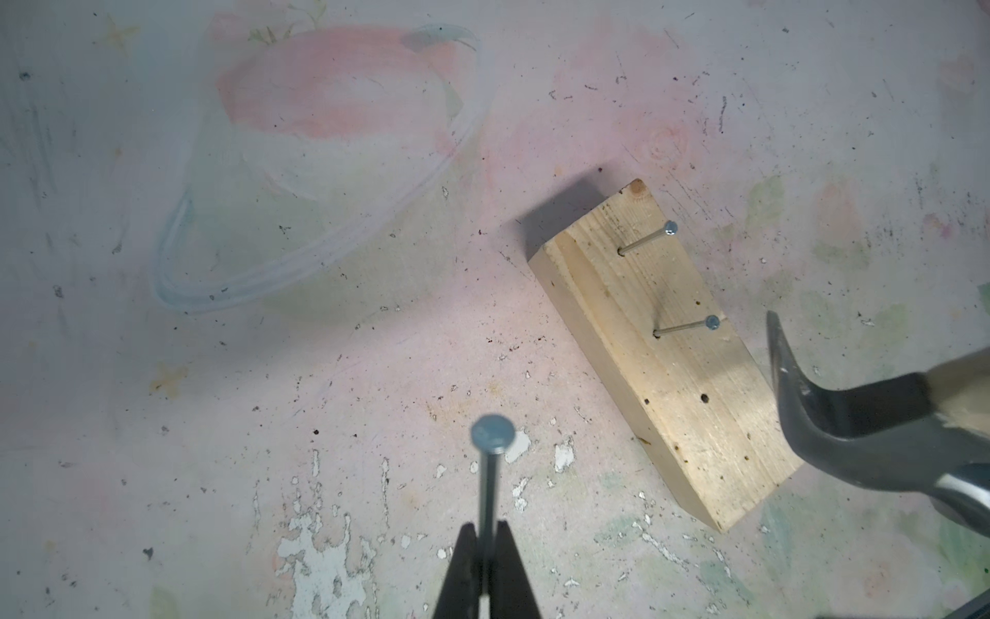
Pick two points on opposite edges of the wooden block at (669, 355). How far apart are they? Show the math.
Physical size ≈ 19.9 cm
Edge pixels: (582, 216), (760, 500)
Apparent size = √((760 - 582)² + (500 - 216)²) = 335 px
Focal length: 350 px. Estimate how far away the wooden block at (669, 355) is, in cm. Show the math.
Depth = focal length × physical size / apparent size = 350 × 19.9 / 335 = 20.8 cm
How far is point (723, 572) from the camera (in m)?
0.25
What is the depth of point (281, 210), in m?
0.23
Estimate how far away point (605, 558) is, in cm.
24.4
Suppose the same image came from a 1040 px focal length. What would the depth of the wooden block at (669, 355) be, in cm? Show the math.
Depth = focal length × physical size / apparent size = 1040 × 19.9 / 335 = 61.8 cm
